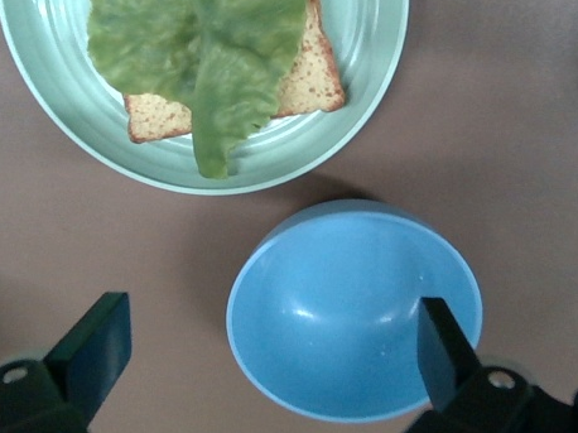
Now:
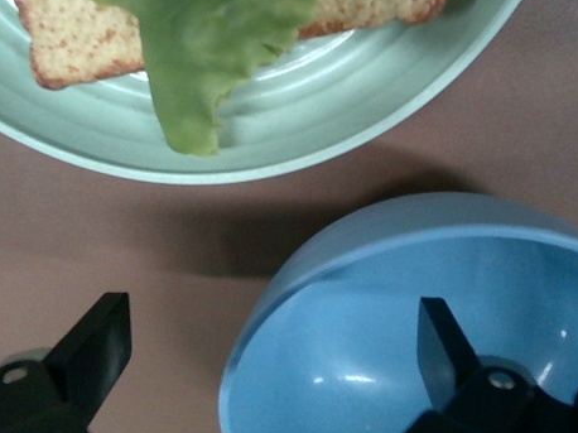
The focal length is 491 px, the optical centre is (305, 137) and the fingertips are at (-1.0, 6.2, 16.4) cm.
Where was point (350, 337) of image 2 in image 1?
[301, 285]
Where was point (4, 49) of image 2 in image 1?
[113, 124]
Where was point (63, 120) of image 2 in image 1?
[141, 160]
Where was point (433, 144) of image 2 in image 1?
[343, 173]
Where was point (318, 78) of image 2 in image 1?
[283, 137]
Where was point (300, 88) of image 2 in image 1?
[273, 142]
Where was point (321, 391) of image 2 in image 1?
[286, 318]
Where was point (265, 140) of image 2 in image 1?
[253, 171]
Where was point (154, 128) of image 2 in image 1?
[193, 164]
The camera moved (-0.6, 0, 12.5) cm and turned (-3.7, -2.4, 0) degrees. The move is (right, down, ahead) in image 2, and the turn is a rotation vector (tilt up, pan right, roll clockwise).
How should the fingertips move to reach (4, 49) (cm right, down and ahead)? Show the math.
In image 1: (113, 124)
Lens distortion: small
Corrected for the turn = (113, 124) rotated by (3.7, 2.4, 0) degrees = (136, 93)
Disparity in x = 136 - 4 = 132 px
Pixels from centre = 136 - 305 = -169 px
Depth = (focal length × move right - pixels from centre × move ahead) / disparity = (491 × (-0.6) - (-169) × 12.5) / 132 = (-294.6 - (-2112.5)) / 132 = 1817.9 / 132 = 13.8 cm
Right of the camera = (x - centre x) × depth / focal length = (4 - 305) × 13.8 / 491 = -8.5 cm
Down from the camera = (y - centre y) × depth / focal length = (49 - 137) × 13.8 / 491 = -2.5 cm
From the fingertips = (right, down, depth) - fingertips = (-8.5, -2.5, 13.8) - (-1.0, 6.2, 16.4) = (-7.5, -8.7, -2.6) cm
Would the fingertips close on that exact spot? no
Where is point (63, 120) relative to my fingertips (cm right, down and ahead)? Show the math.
In image 1: (141, 160)
Lens distortion: small
Corrected for the turn = (141, 160) rotated by (3.7, 2.4, 0) degrees = (164, 128)
Disparity in x = 164 - 63 = 101 px
Pixels from centre = 164 - 305 = -141 px
Depth = (focal length × move right - pixels from centre × move ahead) / disparity = (491 × (-0.6) - (-141) × 12.5) / 101 = (-294.6 - (-1762.5)) / 101 = 1467.9 / 101 = 14.5 cm
Right of the camera = (x - centre x) × depth / focal length = (63 - 305) × 14.5 / 491 = -7.1 cm
Down from the camera = (y - centre y) × depth / focal length = (120 - 137) × 14.5 / 491 = -0.5 cm
From the fingertips = (right, down, depth) - fingertips = (-7.1, -0.5, 14.5) - (-1.0, 6.2, 16.4) = (-6.1, -6.7, -1.9) cm
Would the fingertips close on that exact spot? no
